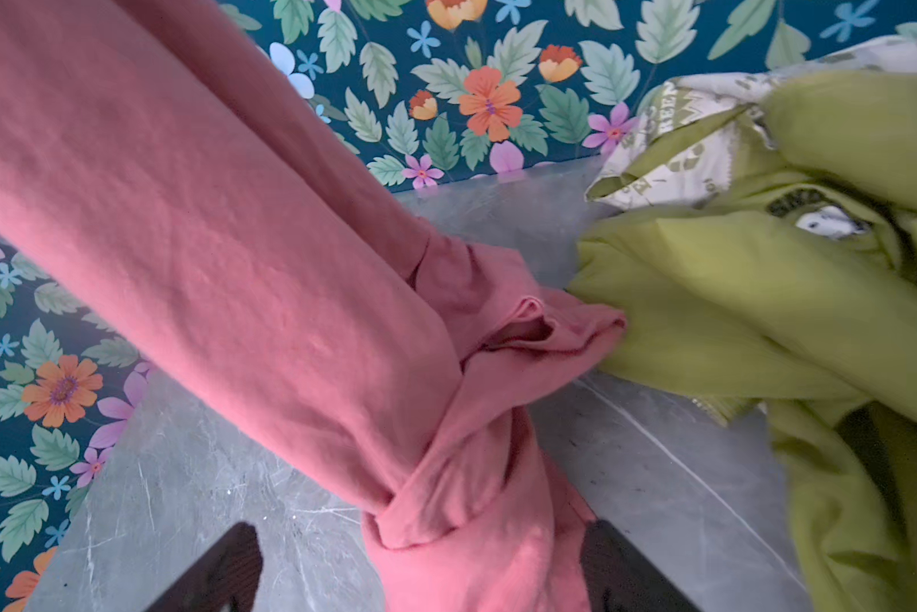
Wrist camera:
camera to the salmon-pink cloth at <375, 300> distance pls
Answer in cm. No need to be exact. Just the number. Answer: 15
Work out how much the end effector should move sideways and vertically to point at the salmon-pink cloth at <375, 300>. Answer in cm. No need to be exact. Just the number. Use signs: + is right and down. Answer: -1, -3
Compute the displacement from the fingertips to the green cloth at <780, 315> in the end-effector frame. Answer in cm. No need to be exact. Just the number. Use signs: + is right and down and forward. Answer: +18, -1, +10
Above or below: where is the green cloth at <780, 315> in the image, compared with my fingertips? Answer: above
